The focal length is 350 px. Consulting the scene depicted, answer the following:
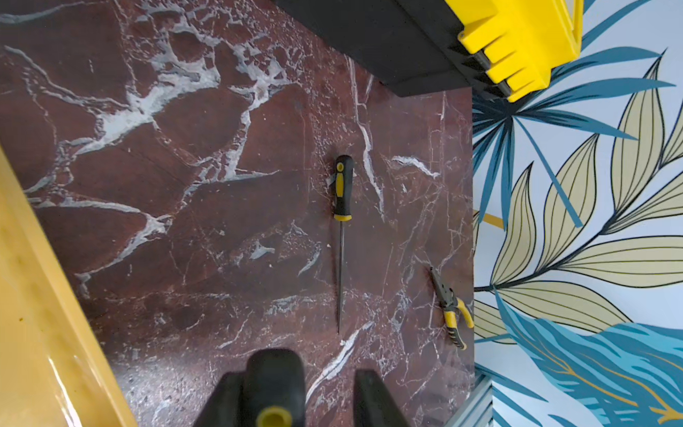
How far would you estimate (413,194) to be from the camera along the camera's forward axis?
48.3cm

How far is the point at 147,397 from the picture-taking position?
0.226 metres

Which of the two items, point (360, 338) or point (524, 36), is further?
point (360, 338)

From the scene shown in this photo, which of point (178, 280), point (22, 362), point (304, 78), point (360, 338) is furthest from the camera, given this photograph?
point (360, 338)

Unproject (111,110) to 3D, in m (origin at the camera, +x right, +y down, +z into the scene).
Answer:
(-0.143, -0.059, 0.195)

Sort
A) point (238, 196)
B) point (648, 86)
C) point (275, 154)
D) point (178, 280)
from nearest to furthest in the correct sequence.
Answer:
point (178, 280)
point (238, 196)
point (275, 154)
point (648, 86)

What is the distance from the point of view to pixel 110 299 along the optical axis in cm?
20.4

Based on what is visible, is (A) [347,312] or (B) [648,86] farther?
(B) [648,86]

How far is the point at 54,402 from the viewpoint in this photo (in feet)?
0.595

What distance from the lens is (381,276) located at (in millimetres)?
434

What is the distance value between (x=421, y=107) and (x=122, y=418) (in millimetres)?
458

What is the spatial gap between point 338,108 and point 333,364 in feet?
0.814

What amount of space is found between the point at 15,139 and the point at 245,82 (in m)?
0.157

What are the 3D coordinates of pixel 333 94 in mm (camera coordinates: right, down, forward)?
(-9, -115, 352)

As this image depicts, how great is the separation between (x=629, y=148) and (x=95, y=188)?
664 mm

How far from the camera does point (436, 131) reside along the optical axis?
1.732 ft

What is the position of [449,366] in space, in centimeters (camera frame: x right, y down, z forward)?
(16.5, 22.3, 59.0)

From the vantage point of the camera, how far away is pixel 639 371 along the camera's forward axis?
58.2cm

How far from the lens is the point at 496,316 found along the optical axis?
70.8 centimetres

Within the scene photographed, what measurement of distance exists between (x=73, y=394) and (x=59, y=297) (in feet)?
0.299

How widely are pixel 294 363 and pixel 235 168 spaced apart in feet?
0.682

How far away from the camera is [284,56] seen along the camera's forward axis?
29.8 centimetres

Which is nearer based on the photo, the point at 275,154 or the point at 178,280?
the point at 178,280
